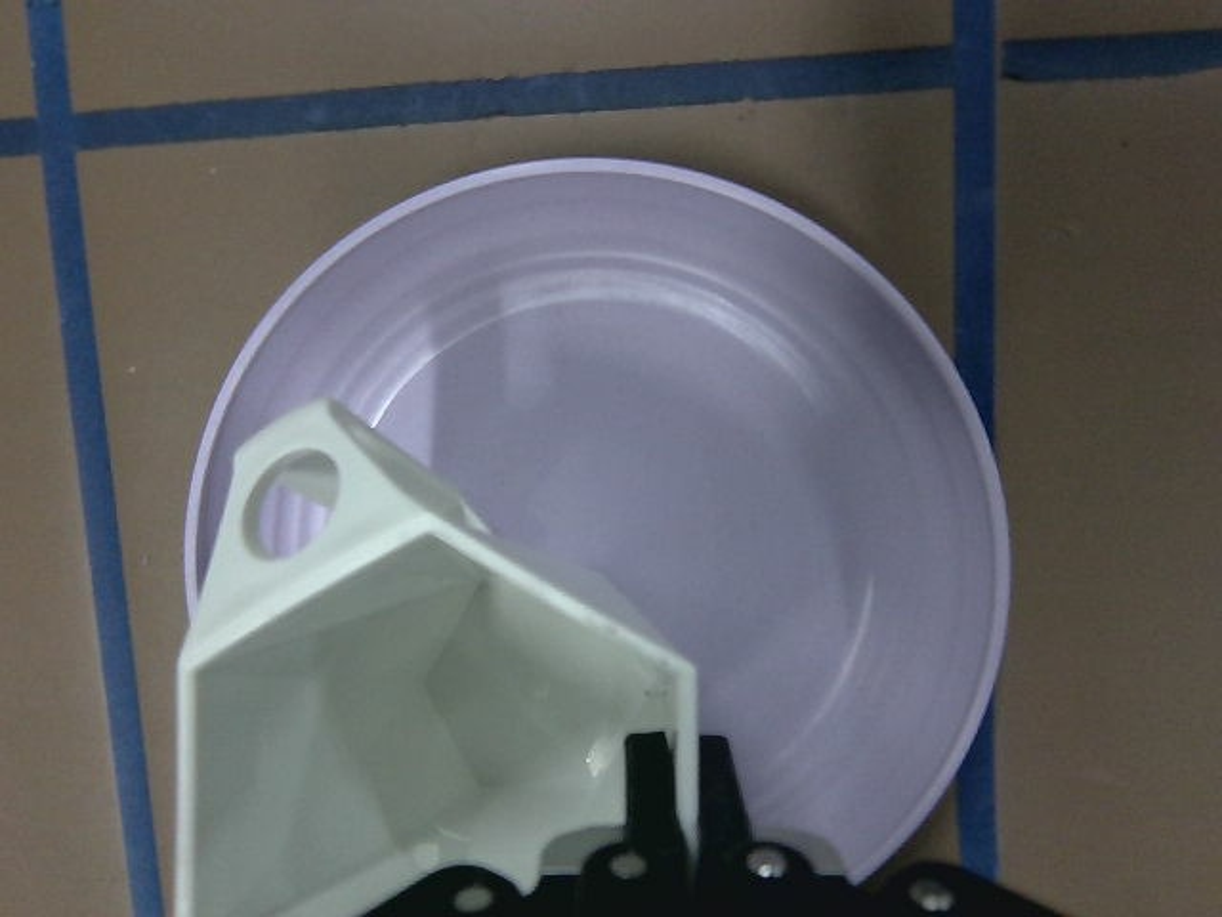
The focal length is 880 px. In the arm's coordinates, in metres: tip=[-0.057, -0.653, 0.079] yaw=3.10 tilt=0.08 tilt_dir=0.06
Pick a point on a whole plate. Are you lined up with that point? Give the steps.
Whole plate: pixel (673, 390)
Going straight down, the gripper lands at: (685, 649)
Offset right in the picture ≈ -0.003 m
Offset up in the picture ≈ 0.068 m
Picture right, in the arm's axes = (cos(yaw), sin(yaw)) = (cos(3.10), sin(3.10)) = (-0.999, 0.042)
Picture up, in the arm's axes = (-sin(yaw), cos(yaw)) = (-0.042, -0.999)
Move = offset right × picture right + offset up × picture up = -0.003 × (-0.999, 0.042) + 0.068 × (-0.042, -0.999) = (0.000, -0.068) m
Target = tip + move = (-0.057, -0.653) + (0.000, -0.068) = (-0.057, -0.721) m
Distance to move = √(0.000² + (-0.068)²) = 0.068 m
Lined up (within 0.02 m)? 0.068 ≥ 0.02, so no
